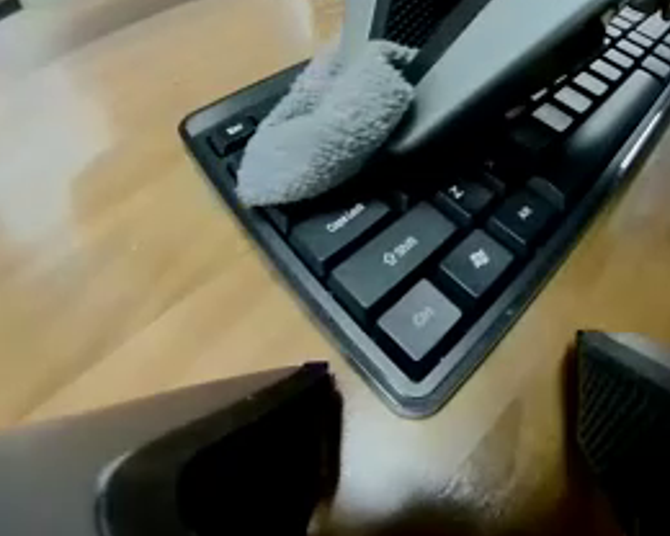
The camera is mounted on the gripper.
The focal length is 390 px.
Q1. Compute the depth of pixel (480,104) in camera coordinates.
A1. 9.9 cm.

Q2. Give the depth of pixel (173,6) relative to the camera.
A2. 26.7 cm.

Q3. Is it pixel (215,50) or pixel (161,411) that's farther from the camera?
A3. Pixel (215,50).

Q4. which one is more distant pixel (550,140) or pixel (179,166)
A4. Pixel (179,166).

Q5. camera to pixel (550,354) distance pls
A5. 11.4 cm.

